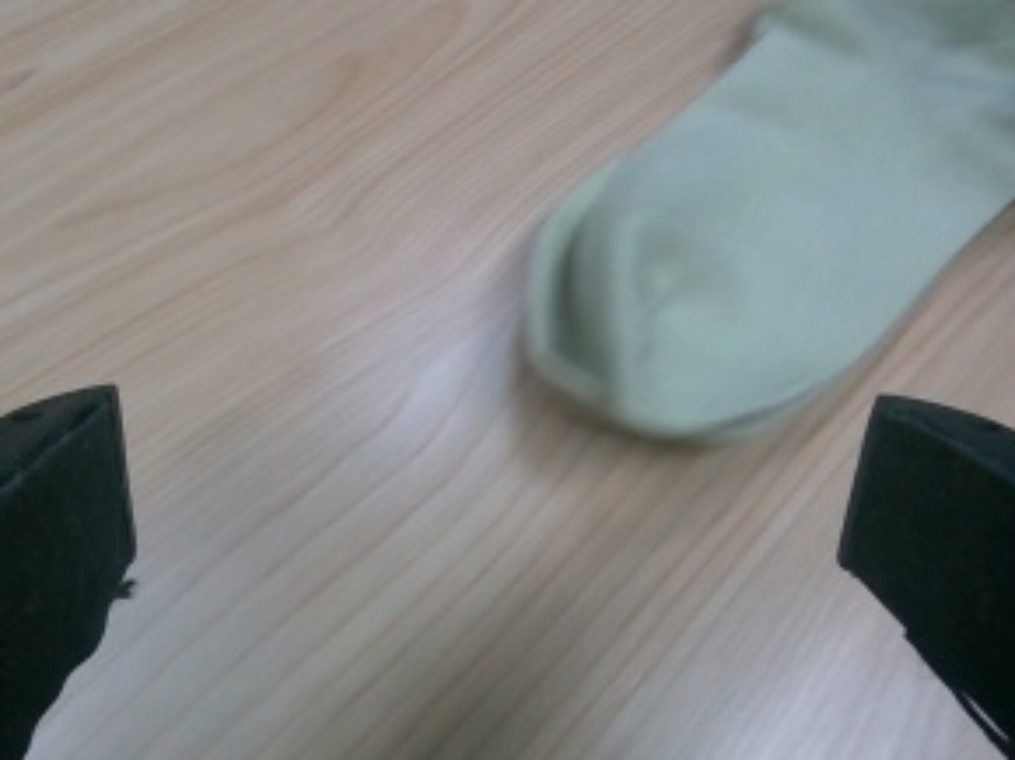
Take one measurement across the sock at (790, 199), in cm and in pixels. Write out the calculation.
Real size: about 8.3 cm
Edges: (707, 90), (887, 327)
Apparent size = sqrt((887 - 707)^2 + (327 - 90)^2) = 298 px
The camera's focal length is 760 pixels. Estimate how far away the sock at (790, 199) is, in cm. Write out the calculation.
Depth = focal length * real size / apparent size = 760 * 8.3 / 298 = 21.2 cm
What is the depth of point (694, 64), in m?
0.23
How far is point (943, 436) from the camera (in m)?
0.08
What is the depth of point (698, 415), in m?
0.17
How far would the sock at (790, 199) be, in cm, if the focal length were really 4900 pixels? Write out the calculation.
Depth = focal length * real size / apparent size = 4900 * 8.3 / 298 = 136.5 cm
